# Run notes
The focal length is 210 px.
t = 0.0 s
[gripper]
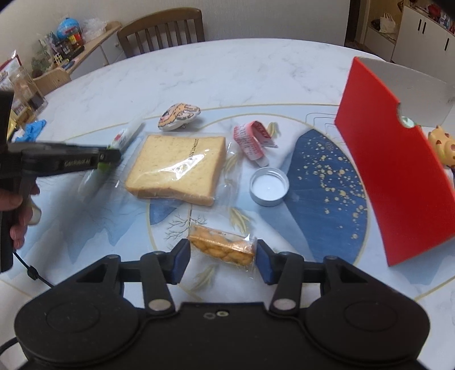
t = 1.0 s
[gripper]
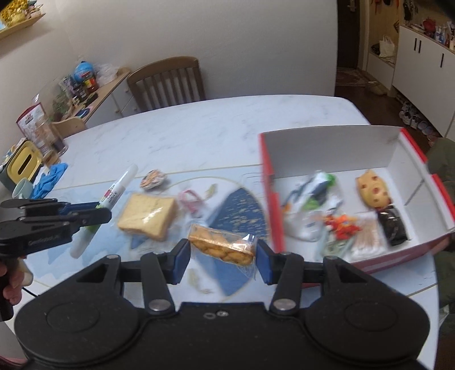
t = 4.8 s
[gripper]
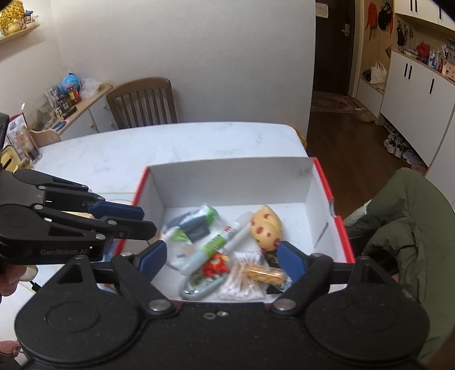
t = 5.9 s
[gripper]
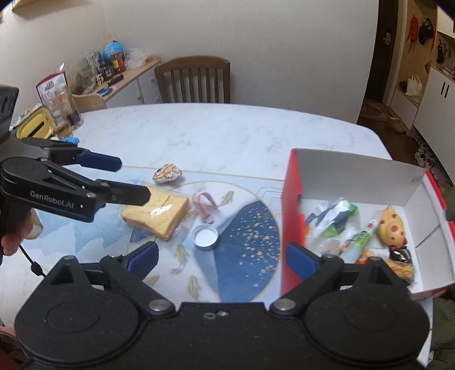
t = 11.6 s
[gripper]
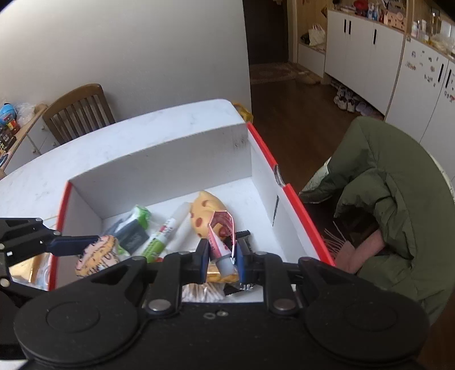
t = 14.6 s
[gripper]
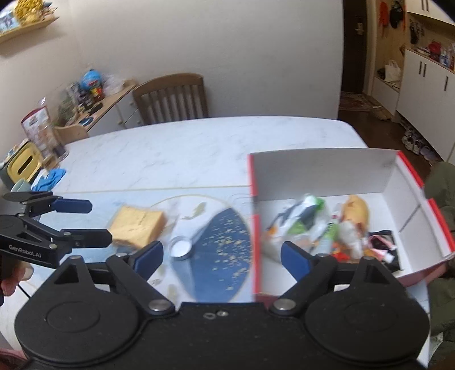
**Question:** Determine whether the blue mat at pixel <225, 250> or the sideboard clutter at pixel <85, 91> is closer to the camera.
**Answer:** the blue mat

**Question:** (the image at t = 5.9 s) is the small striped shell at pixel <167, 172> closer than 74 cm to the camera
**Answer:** yep

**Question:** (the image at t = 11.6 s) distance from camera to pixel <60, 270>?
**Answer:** 18.2 cm

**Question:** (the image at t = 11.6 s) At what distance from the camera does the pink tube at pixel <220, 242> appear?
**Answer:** 14.4 cm

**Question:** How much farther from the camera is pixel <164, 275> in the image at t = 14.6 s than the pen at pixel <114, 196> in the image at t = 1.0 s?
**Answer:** 6.5 cm

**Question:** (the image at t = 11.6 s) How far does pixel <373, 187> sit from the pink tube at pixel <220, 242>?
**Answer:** 41.7 cm

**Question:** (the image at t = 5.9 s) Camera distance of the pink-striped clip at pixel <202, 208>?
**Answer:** 32.6 cm

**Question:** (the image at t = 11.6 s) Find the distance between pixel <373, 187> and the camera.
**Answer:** 38.7 cm

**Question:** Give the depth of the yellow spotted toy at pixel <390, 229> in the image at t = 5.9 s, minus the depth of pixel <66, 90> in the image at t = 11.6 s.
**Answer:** -63.8 cm

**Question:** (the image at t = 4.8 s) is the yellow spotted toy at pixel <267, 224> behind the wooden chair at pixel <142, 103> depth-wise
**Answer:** nope

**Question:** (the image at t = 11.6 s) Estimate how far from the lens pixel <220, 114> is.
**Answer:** 49.0 cm

